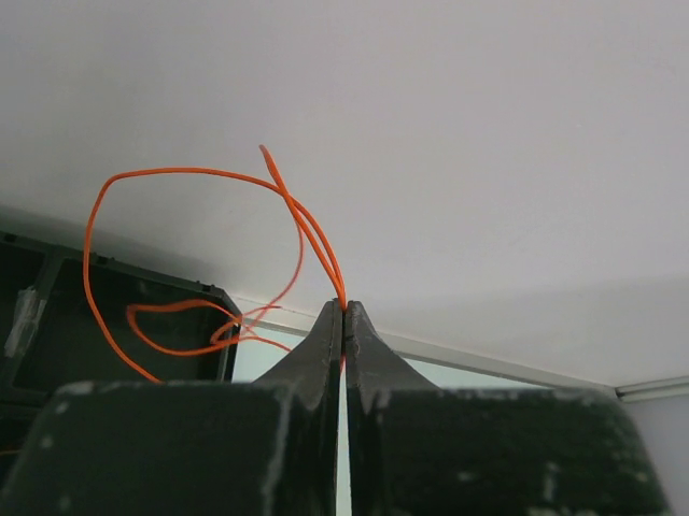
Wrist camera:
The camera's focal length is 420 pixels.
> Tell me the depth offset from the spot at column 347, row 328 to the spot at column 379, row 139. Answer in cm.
Estimated 15.3 centimetres.
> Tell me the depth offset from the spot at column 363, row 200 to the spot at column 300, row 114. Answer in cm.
Estimated -7.4 centimetres.
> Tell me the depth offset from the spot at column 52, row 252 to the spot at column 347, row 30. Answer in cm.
Estimated -12.4 centimetres.
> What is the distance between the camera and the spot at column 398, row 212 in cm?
It's about 33.8 centimetres away.
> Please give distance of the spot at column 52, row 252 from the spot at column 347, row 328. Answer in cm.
Around 31.8 centimetres.
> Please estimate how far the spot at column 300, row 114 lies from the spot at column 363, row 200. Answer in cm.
Approximately 9.3 centimetres.
